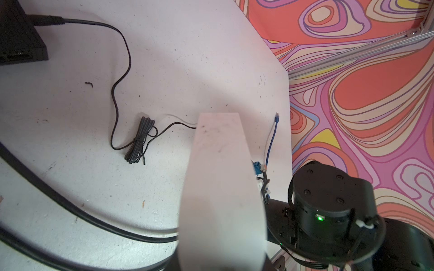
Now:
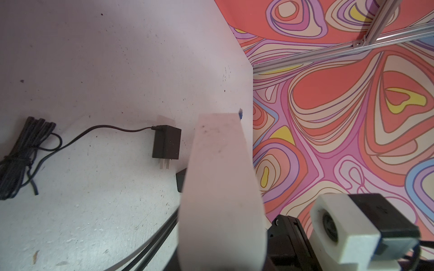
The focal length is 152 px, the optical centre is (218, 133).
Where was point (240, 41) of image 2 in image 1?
[274, 50]
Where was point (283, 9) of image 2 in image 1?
[316, 14]
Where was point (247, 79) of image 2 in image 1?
[283, 85]
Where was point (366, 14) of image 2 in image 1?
[419, 1]
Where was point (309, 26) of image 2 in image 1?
[348, 24]
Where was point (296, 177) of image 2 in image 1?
hidden
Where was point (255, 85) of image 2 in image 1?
[291, 89]
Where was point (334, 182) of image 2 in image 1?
[395, 189]
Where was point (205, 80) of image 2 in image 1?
[243, 88]
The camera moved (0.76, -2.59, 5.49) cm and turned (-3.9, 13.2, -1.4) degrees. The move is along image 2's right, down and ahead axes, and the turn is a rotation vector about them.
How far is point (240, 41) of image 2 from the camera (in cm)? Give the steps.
Same point in image 1: (274, 50)
Lens distortion: small, but non-square pixels can throw off triangulation
Depth by eye ≈ 64.1 cm
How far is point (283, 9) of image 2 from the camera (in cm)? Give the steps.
Same point in image 1: (316, 14)
Lens distortion: small, but non-square pixels can throw off triangulation
Depth by eye ≈ 50.1 cm
